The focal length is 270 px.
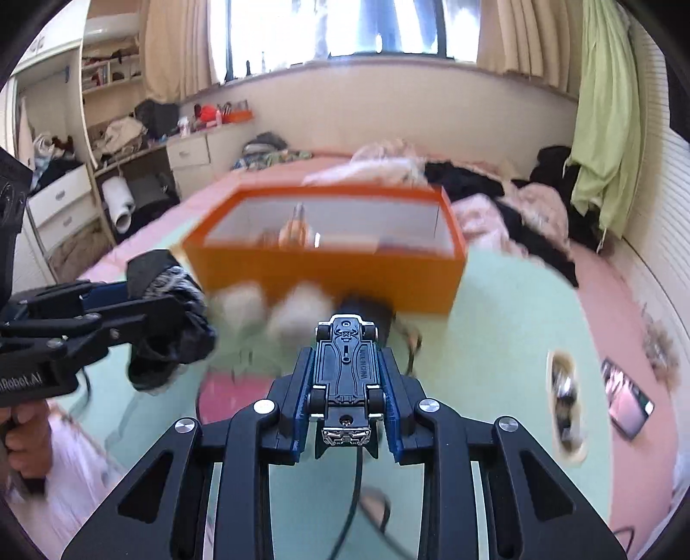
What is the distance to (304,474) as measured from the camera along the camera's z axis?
13.2cm

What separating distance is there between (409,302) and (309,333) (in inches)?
3.36

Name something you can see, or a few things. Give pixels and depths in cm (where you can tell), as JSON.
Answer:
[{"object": "black cloth", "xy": [196, 337], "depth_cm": 14.7}, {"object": "blurred round dish", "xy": [565, 409]}, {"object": "small black toy car", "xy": [347, 371], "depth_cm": 10.0}, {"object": "orange box", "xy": [328, 263], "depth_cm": 19.5}, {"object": "phone", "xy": [628, 403]}]

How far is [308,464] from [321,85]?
4.989 feet

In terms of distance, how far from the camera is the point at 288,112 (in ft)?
4.078

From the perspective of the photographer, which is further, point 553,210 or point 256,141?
point 256,141

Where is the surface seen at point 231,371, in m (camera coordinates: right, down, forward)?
(-0.088, 0.067, 0.190)

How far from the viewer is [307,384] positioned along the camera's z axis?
0.301ft

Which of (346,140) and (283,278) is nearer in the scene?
(283,278)

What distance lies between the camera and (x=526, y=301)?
8.99 inches

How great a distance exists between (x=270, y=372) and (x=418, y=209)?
22.5cm

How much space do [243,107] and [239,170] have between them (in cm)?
46.5

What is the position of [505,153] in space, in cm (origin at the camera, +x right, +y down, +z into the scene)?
(81.9, -67.9, 102.5)

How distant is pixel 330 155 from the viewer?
51.43 inches

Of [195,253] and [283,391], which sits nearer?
[283,391]

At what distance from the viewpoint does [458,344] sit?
0.201 metres

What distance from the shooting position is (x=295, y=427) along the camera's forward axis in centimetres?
7.0

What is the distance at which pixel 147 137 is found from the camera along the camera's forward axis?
1269 mm
